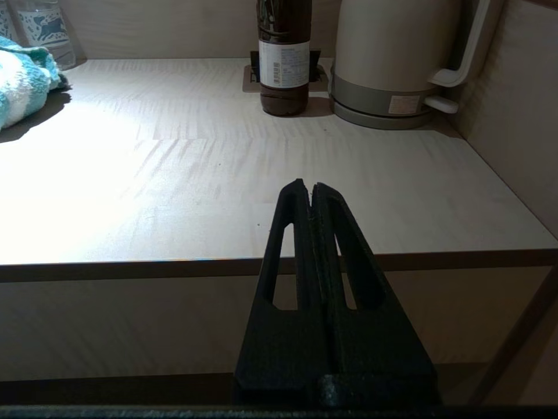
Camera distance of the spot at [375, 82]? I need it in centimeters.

42.9 cm

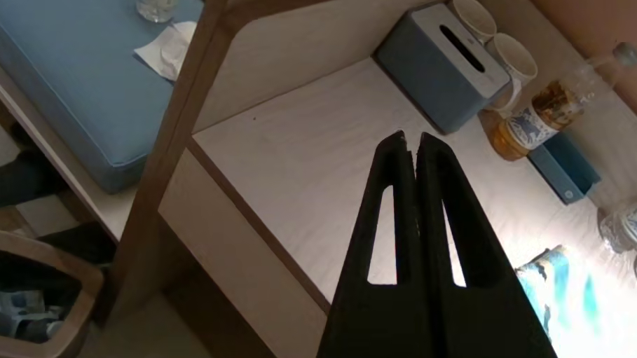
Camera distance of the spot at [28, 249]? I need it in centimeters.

83.5 cm

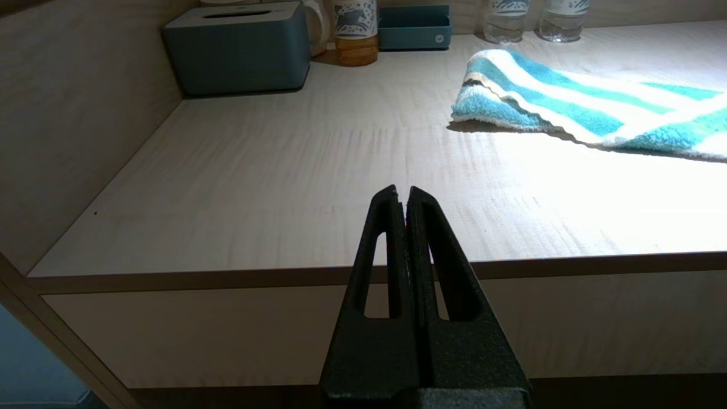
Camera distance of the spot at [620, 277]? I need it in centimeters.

27.9 cm

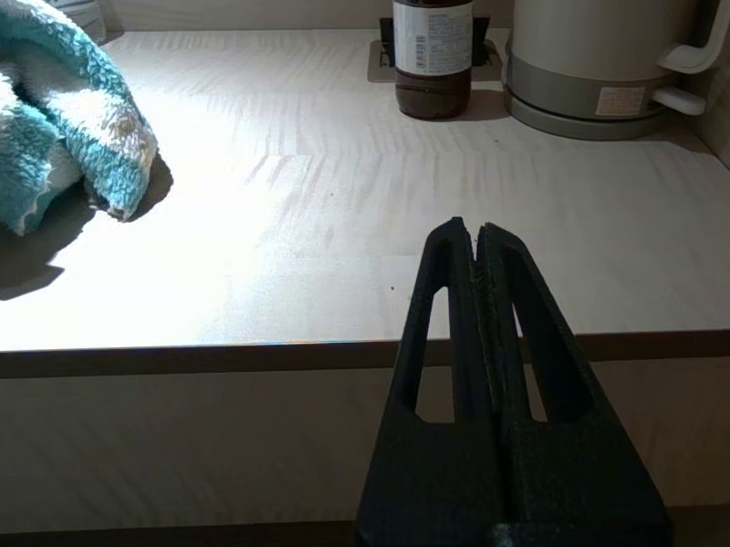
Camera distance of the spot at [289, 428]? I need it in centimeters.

32.8 cm

